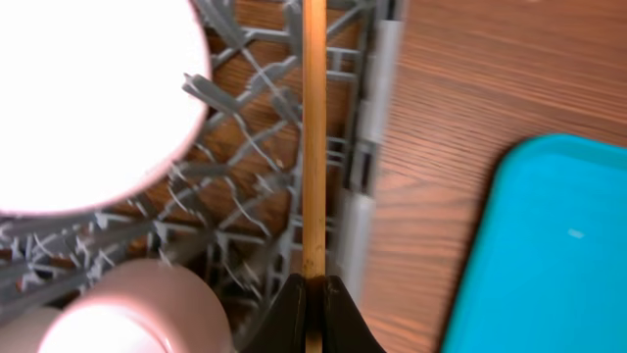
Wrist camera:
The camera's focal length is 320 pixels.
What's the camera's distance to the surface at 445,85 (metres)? 0.27 metres.
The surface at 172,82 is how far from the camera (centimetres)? 19 centimetres.
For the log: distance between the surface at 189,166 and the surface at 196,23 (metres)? 0.09 metres.
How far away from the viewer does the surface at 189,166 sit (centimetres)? 19 centimetres.
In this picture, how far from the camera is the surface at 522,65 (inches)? 10 inches.
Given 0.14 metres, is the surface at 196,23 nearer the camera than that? No.
